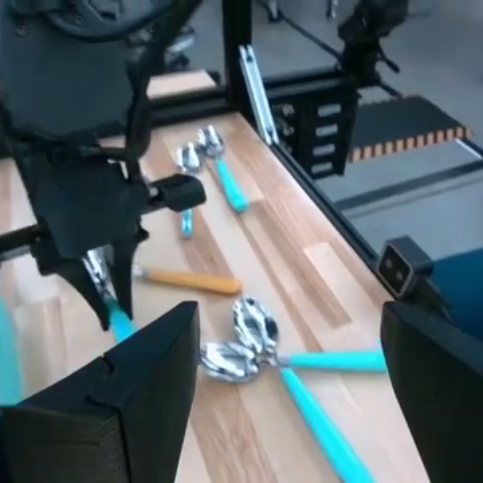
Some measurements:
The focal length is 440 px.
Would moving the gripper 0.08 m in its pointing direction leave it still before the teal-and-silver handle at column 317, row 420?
Yes
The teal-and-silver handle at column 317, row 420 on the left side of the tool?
No
